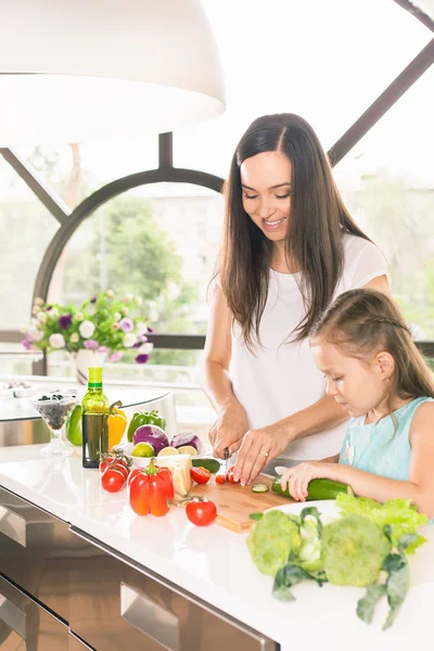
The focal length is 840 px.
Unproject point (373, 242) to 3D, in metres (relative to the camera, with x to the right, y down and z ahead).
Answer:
(0.41, -0.22, 2.23)

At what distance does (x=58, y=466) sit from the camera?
218 cm

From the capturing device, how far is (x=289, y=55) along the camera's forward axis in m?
5.13

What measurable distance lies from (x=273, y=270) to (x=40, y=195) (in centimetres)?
330

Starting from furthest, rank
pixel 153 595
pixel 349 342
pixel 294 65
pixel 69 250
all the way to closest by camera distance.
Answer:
pixel 69 250 > pixel 294 65 > pixel 349 342 > pixel 153 595

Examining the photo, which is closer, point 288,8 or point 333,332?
point 333,332

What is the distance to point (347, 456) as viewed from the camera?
2010 mm

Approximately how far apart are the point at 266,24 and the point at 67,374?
249 cm

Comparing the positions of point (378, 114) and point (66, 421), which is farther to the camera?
point (378, 114)

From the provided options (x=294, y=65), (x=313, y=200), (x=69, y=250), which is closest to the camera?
(x=313, y=200)

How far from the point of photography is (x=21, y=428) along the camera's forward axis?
8.52 ft

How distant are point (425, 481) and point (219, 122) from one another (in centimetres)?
458

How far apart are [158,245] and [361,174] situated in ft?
10.3

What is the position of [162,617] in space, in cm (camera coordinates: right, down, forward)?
(-9, 50, 145)

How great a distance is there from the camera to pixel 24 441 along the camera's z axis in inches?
103

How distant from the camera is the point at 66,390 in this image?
3.06m

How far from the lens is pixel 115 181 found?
502cm

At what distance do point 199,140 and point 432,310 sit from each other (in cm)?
208

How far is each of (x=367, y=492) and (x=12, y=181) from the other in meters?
5.58

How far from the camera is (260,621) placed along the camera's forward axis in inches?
46.9

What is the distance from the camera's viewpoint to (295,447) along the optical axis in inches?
88.7

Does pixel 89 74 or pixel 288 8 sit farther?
pixel 288 8

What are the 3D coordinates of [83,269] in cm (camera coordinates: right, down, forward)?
(-126, -53, 796)
